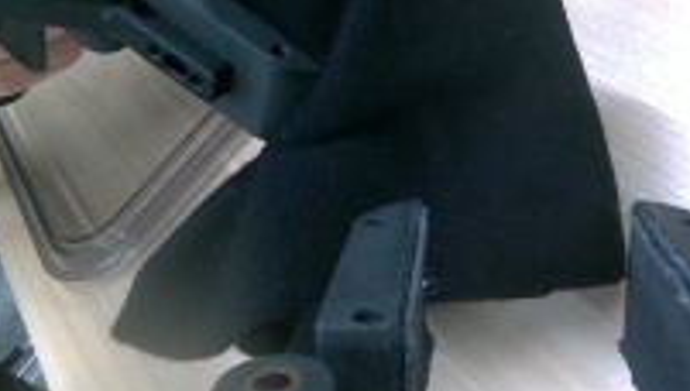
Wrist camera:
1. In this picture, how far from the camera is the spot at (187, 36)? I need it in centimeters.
14.6
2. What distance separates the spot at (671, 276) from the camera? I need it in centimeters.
8.2
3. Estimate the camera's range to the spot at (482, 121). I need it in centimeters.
13.4
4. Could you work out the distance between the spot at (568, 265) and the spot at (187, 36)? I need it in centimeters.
8.3
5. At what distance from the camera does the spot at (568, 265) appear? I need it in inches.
5.3
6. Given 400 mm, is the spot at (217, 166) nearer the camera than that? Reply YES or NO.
YES
